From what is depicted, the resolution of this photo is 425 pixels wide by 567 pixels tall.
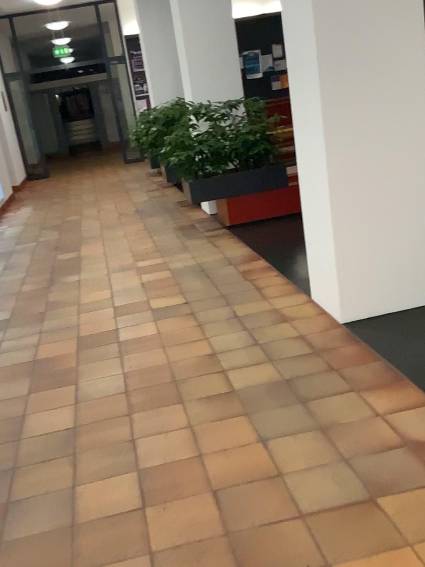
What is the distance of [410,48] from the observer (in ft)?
11.1

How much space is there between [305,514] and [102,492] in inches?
30.2

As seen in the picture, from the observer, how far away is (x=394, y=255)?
3691mm

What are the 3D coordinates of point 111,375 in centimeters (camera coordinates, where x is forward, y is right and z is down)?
(345, -54, 49)

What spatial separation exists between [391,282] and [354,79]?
1135 millimetres

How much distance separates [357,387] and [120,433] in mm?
1069

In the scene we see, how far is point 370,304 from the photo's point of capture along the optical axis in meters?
3.71

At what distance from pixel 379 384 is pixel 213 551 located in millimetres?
1228

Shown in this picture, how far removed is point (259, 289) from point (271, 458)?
207 centimetres

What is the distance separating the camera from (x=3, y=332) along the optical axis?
439 centimetres

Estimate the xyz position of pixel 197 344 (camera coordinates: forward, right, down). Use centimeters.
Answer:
(369, -9, 35)

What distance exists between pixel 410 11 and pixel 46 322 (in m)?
2.91

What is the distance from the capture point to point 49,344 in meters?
4.03

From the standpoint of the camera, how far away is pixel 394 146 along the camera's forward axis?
351 centimetres

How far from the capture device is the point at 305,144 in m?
3.71

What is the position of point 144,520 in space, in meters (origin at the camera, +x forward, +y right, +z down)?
(2.22, -0.23, 0.81)

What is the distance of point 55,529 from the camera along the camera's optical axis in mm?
2249

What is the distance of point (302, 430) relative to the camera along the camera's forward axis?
2639mm
